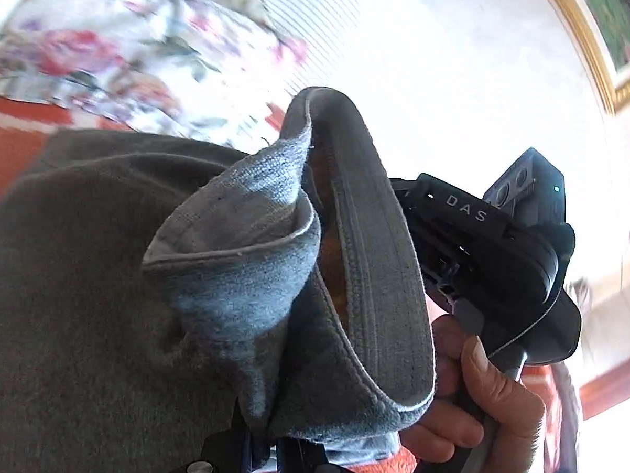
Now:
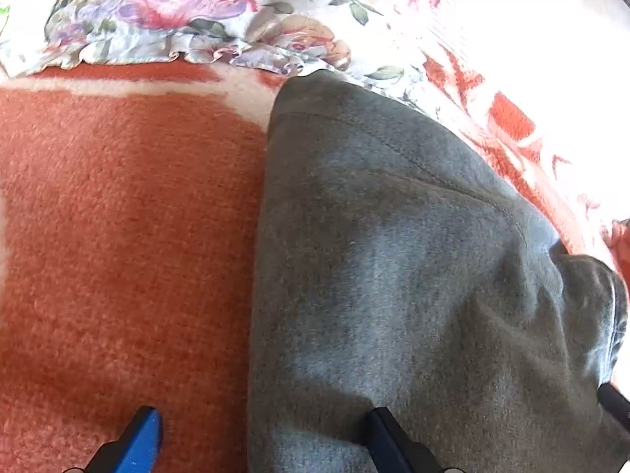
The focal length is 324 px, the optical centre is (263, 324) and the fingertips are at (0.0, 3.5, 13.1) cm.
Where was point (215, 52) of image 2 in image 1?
[79, 100]
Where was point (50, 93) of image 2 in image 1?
out of view
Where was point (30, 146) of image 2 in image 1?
out of view
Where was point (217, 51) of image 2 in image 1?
[80, 100]
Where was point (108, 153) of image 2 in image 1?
out of view
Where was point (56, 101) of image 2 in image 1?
out of view
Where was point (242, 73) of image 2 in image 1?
[89, 119]
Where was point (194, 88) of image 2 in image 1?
[52, 129]
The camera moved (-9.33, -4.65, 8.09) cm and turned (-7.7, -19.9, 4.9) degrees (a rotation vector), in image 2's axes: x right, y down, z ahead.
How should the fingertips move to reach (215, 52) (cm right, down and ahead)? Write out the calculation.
Match in image 1: (79, 100)
Lens distortion: too large to triangulate
Estimated depth ≈ 19.0 cm
Right of the camera ≈ -3.9 cm
Down from the camera ≈ -22.0 cm
From the fingertips = (right, down, depth) - fingertips = (-3.9, -22.0, 19.0) - (0.0, 3.5, 13.1) = (-3.9, -25.5, 5.9) cm
Is that point where the fingertips would close? no
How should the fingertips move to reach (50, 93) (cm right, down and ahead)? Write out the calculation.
Match in image 1: out of view, so can't triangulate
Estimated depth ≈ 15.0 cm
Right of the camera ≈ -15.5 cm
Down from the camera ≈ -16.8 cm
From the fingertips = (right, down, depth) - fingertips = (-15.5, -16.8, 15.0) - (0.0, 3.5, 13.1) = (-15.5, -20.3, 1.9) cm
Is that point where the fingertips would close? no
